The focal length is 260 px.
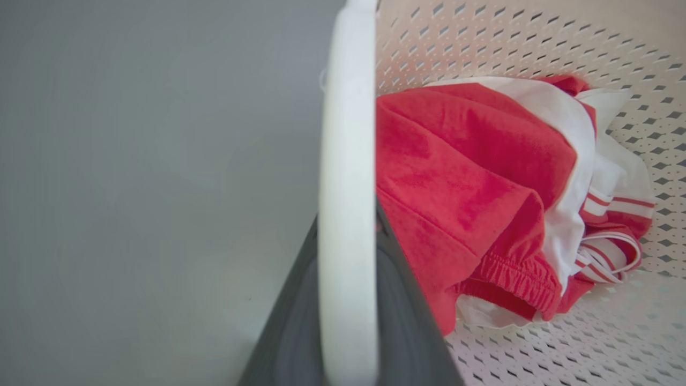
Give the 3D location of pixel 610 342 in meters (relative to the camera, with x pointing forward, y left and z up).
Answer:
(0.162, -0.178, -0.105)

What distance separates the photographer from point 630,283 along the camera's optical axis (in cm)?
18.7

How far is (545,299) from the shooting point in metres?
0.14

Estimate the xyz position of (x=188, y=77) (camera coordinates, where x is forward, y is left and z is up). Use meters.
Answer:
(0.215, 0.128, 0.090)

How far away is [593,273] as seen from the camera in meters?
0.18

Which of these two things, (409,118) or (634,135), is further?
(634,135)

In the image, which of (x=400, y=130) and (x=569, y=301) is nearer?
(x=400, y=130)

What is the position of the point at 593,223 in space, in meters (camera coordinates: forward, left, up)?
(0.183, -0.183, -0.029)

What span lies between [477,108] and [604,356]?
17.7cm

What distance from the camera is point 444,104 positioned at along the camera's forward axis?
13.7 cm

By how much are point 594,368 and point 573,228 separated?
0.282ft

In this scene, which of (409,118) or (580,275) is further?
(580,275)

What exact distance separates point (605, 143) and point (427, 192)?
0.17 meters

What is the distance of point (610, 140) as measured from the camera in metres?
0.18

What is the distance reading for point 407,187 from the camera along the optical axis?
0.12 m

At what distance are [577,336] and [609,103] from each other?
16.3 cm

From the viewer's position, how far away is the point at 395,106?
0.13m

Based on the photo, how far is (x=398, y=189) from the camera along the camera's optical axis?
0.391 ft

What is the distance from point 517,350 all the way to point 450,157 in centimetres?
14.2

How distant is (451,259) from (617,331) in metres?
0.17

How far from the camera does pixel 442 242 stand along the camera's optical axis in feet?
0.38
